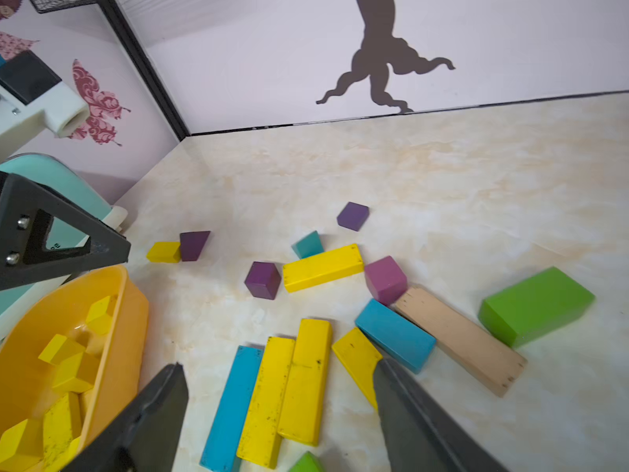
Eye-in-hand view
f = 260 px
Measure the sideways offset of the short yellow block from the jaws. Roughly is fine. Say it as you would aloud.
Six centimetres right
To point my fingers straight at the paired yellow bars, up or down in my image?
Down
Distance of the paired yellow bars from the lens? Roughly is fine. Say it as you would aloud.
Twenty-three centimetres
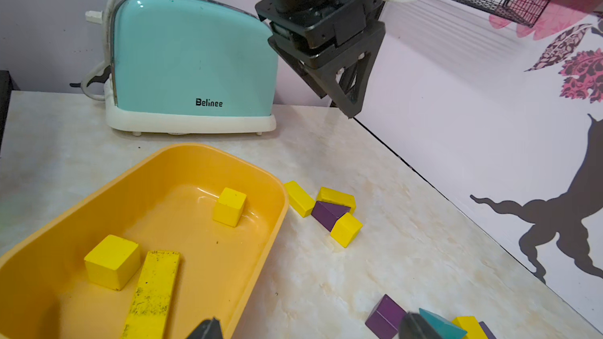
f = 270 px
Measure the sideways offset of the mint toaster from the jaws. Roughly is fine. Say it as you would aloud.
Eighteen centimetres left
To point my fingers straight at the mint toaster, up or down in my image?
Up
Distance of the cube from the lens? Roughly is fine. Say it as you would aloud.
Thirty-three centimetres
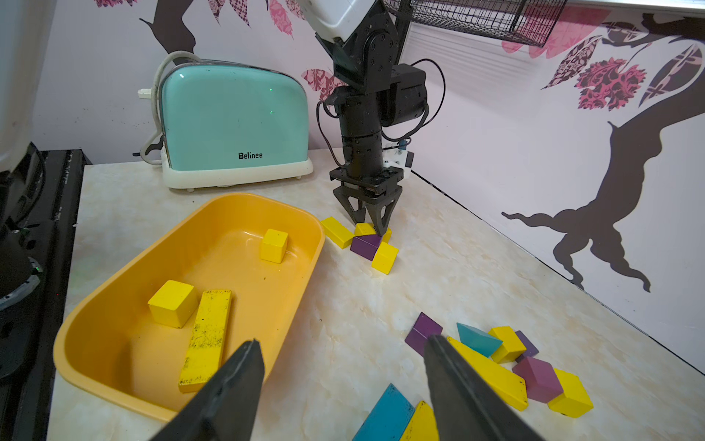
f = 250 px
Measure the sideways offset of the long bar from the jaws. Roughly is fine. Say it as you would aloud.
Seventeen centimetres right
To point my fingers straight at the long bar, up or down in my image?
Down
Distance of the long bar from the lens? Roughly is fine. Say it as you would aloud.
Twenty-eight centimetres
